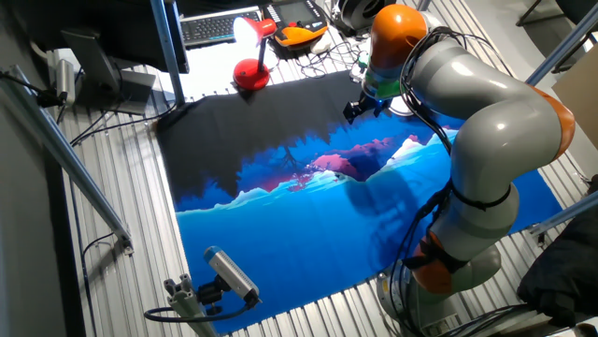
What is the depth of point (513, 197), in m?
0.81
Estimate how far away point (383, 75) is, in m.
1.08
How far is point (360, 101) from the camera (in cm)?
124.2
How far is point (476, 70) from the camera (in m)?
0.82
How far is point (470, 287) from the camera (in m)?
0.96
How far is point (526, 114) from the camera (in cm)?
71.1
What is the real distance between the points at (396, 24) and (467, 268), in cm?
55.7
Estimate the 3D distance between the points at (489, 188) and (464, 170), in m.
0.06
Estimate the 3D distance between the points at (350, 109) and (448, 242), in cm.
50.0
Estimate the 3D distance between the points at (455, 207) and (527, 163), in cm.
19.1
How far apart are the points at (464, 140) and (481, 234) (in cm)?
23.4
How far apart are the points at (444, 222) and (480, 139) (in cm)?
26.6
